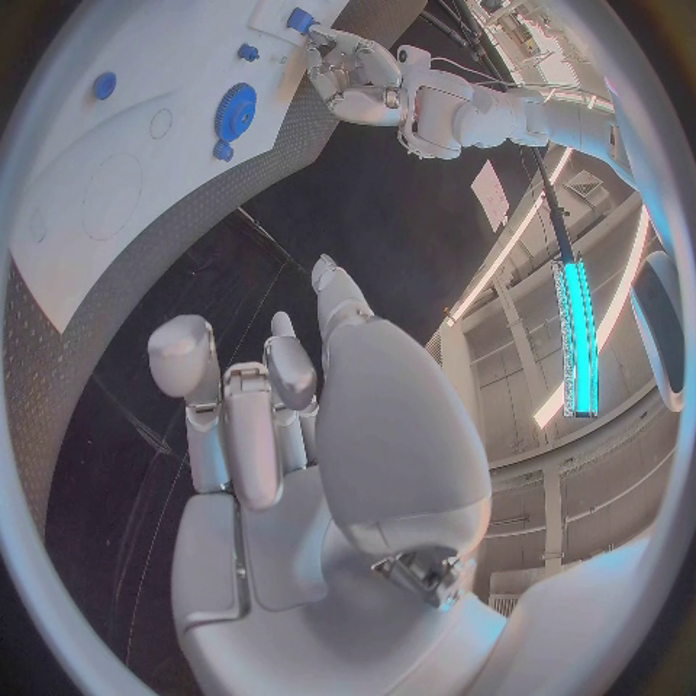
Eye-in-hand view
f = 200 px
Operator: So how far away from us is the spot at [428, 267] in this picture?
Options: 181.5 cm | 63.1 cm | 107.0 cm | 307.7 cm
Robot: 107.0 cm
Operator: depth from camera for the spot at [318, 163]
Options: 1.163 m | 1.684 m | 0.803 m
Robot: 0.803 m
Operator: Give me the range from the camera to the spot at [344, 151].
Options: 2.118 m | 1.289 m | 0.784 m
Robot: 0.784 m
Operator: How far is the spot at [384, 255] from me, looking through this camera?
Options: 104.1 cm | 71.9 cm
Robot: 104.1 cm
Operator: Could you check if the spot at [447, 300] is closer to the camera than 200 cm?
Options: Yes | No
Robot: Yes
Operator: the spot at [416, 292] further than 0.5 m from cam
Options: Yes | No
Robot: Yes
